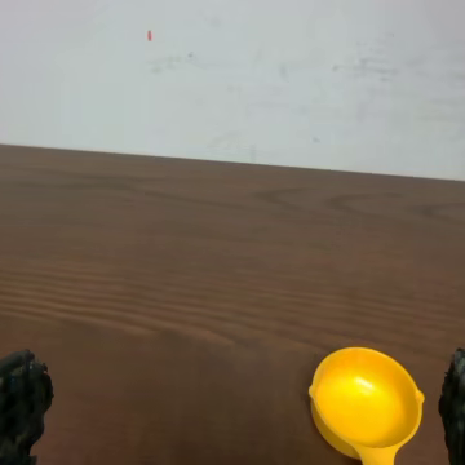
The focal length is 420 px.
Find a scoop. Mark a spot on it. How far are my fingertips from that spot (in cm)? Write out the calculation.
Where the fingertips would meet: at (247, 381), depth ≈ 9.5 cm
Scoop: at (367, 395), depth ≈ 27.6 cm
Forward = object depth - fingertip depth = 27.6 - 9.5 = 18.1 cm
Right of the fingertips ≈ 7.8 cm
Down from the fingertips ≈ 7.4 cm
Straight-line distance = √(forward² + right² + down²) = √(18.1² + 7.8² + 7.4²) = 21.1 cm
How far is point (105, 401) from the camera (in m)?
0.270
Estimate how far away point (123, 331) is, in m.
0.322
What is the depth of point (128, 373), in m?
0.288
